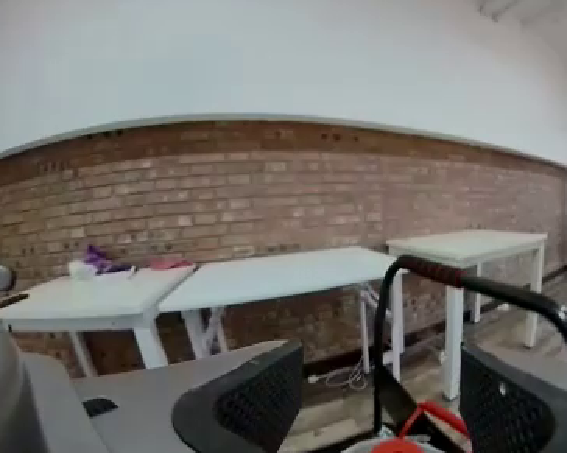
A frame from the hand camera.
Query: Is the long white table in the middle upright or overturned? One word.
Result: Upright
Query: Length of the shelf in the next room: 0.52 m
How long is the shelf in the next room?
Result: The shelf in the next room is 0.52 m long.
Query: depth of pixel [432, 291]
Result: 1347 mm
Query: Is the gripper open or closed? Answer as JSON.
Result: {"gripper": "open"}
Query: From this vantage point, how far off is the point at [485, 291]?
Result: 255 mm
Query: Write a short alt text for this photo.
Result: White tables stand along a brick wall, seen past a gripper and a black handle with a red grip.
Query: Can you tell how far pixel [433, 315] is from the camera?
Result: 1354 mm
